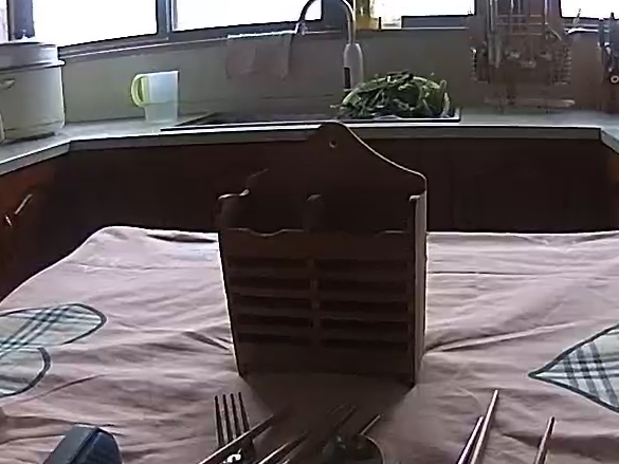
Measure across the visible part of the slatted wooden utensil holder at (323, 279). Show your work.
True size ~ 13.8 cm
Opposite edges: (221, 265), (425, 265)
Size in pixels = 425 - 221 = 204 px
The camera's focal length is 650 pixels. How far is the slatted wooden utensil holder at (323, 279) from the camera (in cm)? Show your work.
Distance from the camera = focal length * true size / size in pixels = 650 * 13.8 / 204 = 44.0 cm
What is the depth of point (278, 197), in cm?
45.7
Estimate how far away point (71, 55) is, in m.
2.193
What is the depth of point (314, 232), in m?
0.412
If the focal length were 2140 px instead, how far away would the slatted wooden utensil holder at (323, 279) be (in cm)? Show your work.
Distance from the camera = focal length * true size / size in pixels = 2140 * 13.8 / 204 = 144.8 cm
